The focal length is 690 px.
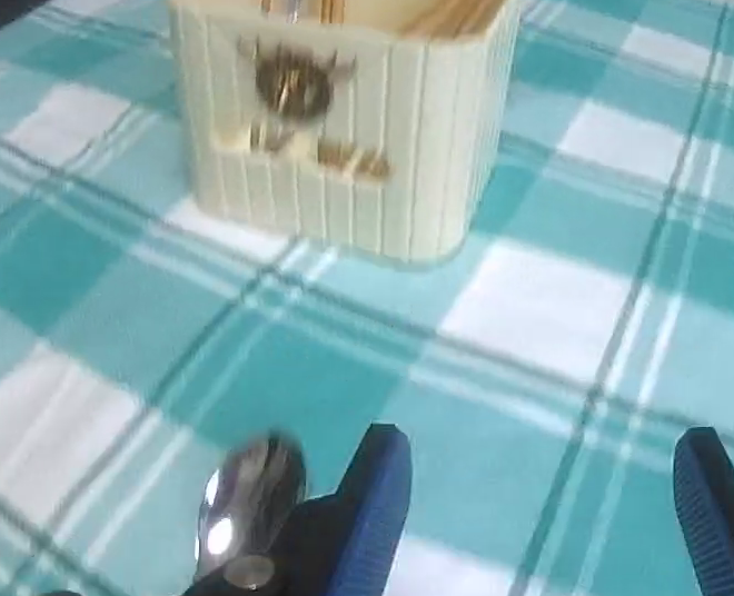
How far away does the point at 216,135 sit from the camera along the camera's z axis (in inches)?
12.88

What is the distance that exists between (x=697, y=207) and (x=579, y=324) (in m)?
0.132

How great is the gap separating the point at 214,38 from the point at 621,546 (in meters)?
0.272

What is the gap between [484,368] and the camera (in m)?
0.299

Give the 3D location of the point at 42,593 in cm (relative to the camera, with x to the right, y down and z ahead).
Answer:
(-13.2, 11.2, 22.6)

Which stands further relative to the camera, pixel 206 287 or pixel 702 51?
pixel 702 51

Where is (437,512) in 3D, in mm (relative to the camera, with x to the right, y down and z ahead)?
(24, 82, 253)

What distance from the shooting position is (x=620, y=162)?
1.331 ft

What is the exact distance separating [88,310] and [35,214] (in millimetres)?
94

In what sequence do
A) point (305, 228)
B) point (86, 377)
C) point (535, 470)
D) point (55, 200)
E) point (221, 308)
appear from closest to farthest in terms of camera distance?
point (535, 470) < point (86, 377) < point (221, 308) < point (305, 228) < point (55, 200)

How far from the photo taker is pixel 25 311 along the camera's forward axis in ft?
1.055

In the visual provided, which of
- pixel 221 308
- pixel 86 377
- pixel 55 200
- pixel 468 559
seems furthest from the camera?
pixel 55 200

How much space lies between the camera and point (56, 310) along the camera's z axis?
322 millimetres

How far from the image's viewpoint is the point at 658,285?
0.330 m

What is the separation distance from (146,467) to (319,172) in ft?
0.505

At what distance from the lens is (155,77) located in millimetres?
474

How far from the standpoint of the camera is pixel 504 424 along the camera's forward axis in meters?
0.279

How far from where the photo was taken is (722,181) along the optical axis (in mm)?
394

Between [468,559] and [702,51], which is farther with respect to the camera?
[702,51]

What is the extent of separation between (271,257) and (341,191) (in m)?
0.054

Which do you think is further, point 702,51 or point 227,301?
point 702,51

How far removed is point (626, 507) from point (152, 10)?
0.546 metres

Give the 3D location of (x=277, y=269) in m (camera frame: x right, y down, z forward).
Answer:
(-0.045, -0.014, 0.341)
